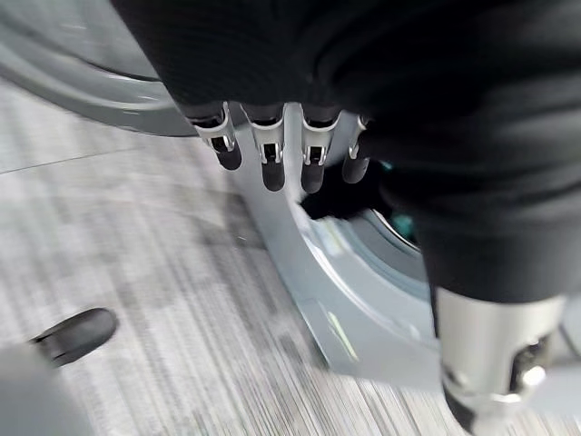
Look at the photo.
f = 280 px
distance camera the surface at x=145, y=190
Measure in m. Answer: 0.617 meters
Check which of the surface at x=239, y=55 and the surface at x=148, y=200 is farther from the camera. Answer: the surface at x=148, y=200
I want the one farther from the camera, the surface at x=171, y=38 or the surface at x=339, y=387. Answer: the surface at x=339, y=387
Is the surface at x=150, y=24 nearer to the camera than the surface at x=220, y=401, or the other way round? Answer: the surface at x=150, y=24
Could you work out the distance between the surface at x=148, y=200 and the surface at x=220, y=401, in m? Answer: 0.436 meters
